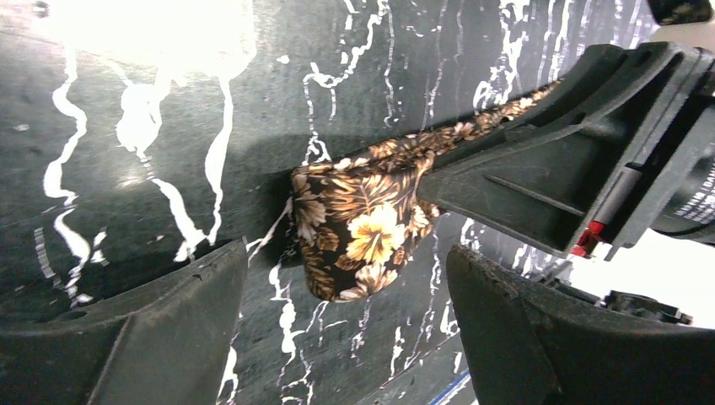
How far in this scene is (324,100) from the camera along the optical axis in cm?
16.1

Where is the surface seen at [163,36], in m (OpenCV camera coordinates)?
(-0.058, -0.052, 0.112)

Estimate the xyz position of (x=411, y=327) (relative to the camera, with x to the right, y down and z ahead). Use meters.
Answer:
(0.045, 0.090, 0.270)

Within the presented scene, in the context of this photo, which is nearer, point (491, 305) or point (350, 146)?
point (491, 305)

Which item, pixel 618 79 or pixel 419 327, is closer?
pixel 618 79

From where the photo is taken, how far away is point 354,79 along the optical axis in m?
0.170

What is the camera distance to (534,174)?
0.175 meters

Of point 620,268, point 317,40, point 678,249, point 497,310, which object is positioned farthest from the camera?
point 620,268

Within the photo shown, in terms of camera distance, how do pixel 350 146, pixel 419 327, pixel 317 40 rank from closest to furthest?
pixel 317 40
pixel 350 146
pixel 419 327

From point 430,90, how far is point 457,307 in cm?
13.1

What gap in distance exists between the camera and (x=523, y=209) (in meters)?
0.183

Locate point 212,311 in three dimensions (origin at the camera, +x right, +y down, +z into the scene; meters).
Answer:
(-0.043, 0.033, 0.113)

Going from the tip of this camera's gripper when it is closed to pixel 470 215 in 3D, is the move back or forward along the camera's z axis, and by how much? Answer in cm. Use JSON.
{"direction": "forward", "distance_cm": 4.0}

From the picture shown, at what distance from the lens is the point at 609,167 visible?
0.163 m

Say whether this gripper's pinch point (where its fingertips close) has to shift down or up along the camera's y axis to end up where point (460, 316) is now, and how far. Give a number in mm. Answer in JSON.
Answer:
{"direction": "down", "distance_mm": 22}

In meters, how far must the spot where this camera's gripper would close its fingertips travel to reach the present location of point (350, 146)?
0.055

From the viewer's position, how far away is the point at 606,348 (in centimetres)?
5.6

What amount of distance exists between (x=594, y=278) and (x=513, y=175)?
0.616 meters

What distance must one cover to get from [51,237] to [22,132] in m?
0.030

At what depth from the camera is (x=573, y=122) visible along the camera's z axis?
16.4cm

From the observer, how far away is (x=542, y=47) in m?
0.306

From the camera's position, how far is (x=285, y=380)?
0.623 ft

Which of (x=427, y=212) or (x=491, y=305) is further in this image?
(x=427, y=212)

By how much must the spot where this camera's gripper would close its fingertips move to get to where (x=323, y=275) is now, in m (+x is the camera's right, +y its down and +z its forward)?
(-0.008, 0.010, -0.006)

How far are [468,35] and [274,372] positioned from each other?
0.225 m

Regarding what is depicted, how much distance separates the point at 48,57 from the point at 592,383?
0.143m

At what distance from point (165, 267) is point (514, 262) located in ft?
1.188
